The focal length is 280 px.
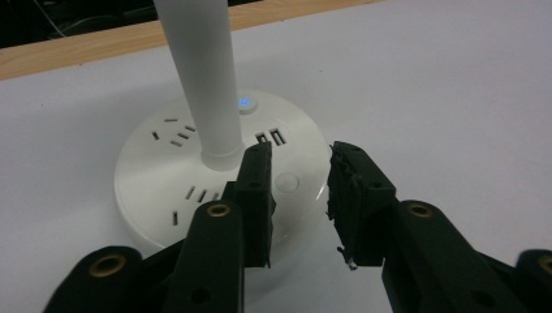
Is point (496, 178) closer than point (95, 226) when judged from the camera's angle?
No

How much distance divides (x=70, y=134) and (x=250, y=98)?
0.444ft

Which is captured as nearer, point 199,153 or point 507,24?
point 199,153

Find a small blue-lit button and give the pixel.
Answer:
(244, 102)

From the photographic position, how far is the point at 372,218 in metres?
0.077

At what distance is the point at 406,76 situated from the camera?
0.818 ft

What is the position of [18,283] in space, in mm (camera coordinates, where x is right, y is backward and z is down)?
(-128, -140, 63)

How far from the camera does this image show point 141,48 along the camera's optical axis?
29.7 cm

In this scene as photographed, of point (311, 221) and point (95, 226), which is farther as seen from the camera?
point (95, 226)

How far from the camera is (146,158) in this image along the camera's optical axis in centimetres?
15.1

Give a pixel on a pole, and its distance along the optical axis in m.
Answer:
(198, 78), 0.106 m

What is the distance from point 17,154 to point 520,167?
1.120 ft

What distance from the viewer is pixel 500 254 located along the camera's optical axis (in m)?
0.154

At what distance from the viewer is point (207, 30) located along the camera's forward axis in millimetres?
93

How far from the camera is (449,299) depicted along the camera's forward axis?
0.047 m

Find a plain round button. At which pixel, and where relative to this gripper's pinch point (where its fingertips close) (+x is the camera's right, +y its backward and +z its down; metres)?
(287, 180), offset (-0.004, -0.032, 0.005)

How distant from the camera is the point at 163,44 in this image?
0.982 feet

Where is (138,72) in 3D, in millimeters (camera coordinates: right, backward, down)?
(-121, -247, -74)

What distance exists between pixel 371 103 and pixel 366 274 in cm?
13.4

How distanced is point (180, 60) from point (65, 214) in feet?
0.420
